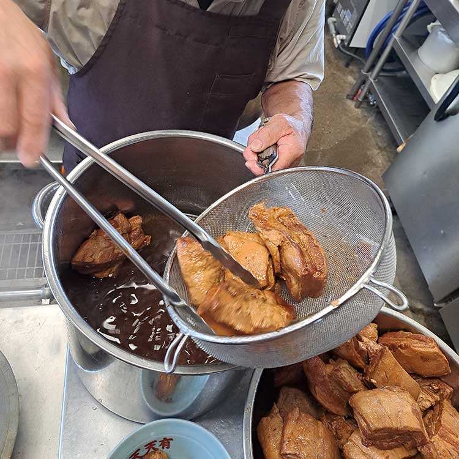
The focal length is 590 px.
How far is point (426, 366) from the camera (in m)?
0.67
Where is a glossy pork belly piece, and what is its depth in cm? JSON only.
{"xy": [291, 250], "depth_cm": 61.1}
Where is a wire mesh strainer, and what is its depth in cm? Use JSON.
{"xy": [344, 250], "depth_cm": 66.3}
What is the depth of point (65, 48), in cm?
71.4
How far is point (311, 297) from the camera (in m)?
0.65
